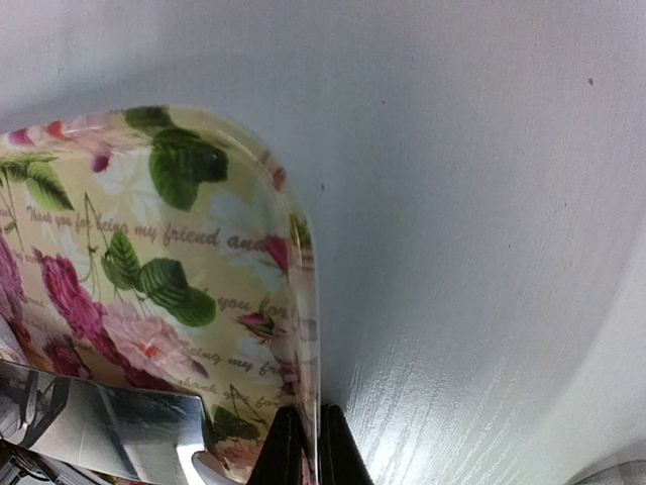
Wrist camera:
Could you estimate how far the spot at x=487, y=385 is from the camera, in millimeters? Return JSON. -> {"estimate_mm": 78}
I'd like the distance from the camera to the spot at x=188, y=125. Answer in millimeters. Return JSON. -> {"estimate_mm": 60}
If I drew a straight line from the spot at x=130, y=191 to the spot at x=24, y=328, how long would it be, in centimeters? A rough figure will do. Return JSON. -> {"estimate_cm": 12}
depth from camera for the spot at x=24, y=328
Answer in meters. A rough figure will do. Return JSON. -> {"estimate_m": 0.12}
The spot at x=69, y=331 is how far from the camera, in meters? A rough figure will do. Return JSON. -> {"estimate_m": 0.11}
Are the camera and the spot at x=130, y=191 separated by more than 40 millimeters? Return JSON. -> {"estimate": true}
